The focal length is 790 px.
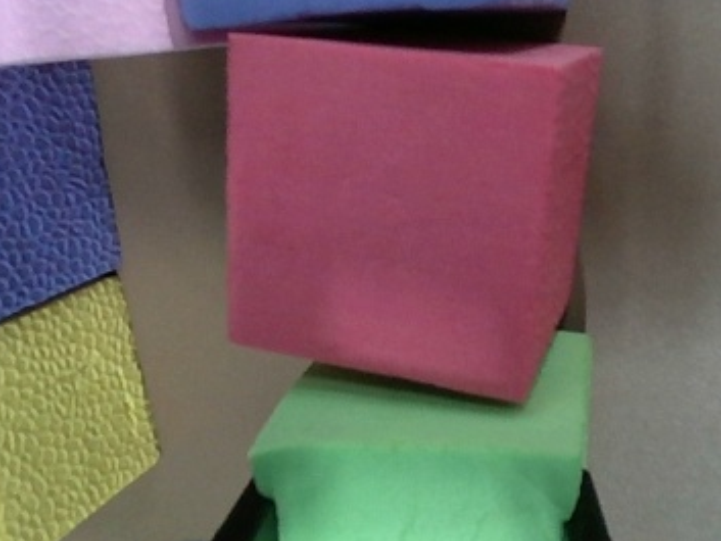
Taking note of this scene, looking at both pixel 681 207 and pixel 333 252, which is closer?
pixel 333 252

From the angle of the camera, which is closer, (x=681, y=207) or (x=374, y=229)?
(x=374, y=229)

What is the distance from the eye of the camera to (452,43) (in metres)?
0.14

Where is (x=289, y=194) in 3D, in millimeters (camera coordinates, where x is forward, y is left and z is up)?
(143, 12, 13)

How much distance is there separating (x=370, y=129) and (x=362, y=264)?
2.4 centimetres

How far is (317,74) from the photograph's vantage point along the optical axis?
0.13 m

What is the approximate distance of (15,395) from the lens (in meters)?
0.21

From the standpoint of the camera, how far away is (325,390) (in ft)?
0.51

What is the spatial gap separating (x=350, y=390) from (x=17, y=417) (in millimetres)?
100

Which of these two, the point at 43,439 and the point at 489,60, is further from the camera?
the point at 43,439

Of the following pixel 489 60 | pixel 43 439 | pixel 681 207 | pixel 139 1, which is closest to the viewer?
pixel 489 60

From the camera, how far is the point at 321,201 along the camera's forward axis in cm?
14.1

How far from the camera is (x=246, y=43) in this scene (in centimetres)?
13.7

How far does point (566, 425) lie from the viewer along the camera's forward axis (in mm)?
138

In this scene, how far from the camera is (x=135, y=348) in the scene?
0.25 m

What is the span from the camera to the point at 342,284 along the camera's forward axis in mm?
144

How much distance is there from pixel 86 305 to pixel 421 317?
0.405ft

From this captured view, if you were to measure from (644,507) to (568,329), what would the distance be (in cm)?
5.1

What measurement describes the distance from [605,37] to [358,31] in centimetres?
6.1

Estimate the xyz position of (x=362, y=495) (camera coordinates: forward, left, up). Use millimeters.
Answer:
(139, -1, -38)

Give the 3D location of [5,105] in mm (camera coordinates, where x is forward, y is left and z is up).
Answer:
(200, 84, 40)

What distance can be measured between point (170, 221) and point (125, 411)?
0.06 m

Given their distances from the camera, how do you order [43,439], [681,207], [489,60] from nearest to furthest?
[489,60] < [681,207] < [43,439]
